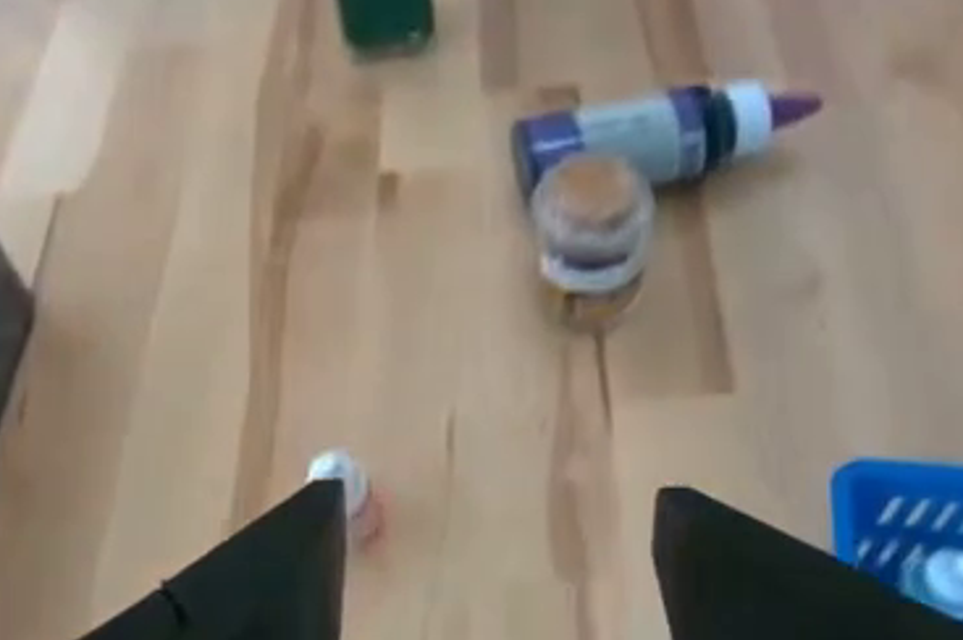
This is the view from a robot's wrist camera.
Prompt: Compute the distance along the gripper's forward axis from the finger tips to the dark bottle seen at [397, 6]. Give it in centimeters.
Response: 31.1 cm

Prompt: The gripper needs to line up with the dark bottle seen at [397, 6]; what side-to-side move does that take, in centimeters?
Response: left by 2.3 cm

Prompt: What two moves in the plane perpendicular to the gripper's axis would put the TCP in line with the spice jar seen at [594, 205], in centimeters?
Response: right by 4.3 cm / up by 1.2 cm

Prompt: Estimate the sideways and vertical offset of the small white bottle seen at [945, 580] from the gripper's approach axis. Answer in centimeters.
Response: right by 12.1 cm / down by 6.7 cm

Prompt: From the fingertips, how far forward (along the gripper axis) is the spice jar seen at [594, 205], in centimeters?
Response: 17.5 cm

